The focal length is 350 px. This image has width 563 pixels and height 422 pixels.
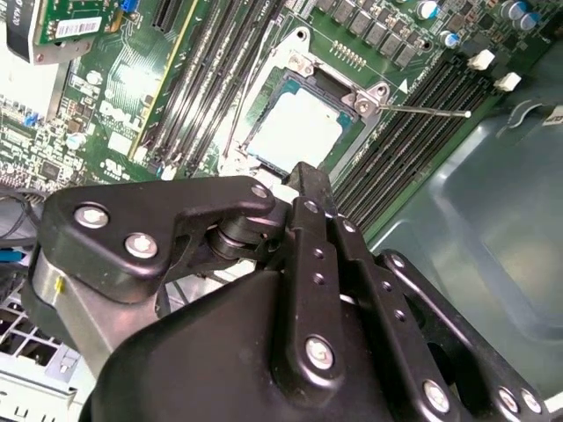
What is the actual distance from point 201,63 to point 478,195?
0.172 metres

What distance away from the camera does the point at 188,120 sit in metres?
0.215

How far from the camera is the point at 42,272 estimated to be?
0.074m

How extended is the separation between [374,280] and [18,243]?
261 millimetres

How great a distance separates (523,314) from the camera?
0.137m

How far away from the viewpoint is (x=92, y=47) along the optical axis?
0.198m

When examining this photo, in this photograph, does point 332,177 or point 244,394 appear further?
point 332,177

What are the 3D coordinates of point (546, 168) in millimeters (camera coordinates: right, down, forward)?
(124, -19, 161)

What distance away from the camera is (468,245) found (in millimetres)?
179

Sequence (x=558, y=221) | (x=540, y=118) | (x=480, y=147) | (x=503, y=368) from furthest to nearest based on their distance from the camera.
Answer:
(x=480, y=147) → (x=540, y=118) → (x=558, y=221) → (x=503, y=368)

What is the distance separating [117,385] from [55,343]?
24.9 centimetres

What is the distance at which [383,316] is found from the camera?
0.277 feet

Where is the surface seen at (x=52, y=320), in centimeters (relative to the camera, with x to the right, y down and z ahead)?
(-5.2, 2.6, 7.9)

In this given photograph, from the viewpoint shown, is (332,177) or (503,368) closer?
(503,368)

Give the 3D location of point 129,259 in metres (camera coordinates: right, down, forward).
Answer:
(-0.029, 0.010, 0.067)

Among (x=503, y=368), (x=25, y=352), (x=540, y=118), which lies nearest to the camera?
(x=503, y=368)

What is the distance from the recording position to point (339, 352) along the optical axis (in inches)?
2.63

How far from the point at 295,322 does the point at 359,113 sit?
6.55 inches

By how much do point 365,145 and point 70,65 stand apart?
184mm

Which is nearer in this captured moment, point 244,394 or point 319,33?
point 244,394

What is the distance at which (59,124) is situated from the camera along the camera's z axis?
8.76 inches

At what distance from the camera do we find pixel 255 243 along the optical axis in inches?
4.58

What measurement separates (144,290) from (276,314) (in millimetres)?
29
